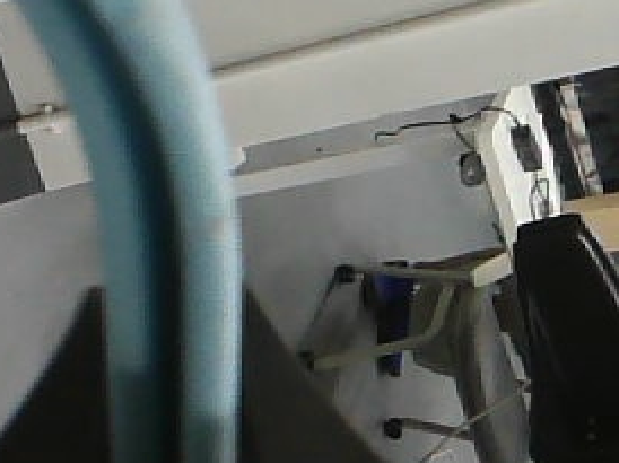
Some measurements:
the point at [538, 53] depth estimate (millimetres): 1327
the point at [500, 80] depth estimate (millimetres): 1349
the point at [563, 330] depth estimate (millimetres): 385
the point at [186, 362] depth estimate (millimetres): 89
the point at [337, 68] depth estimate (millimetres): 1387
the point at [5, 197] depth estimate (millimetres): 1572
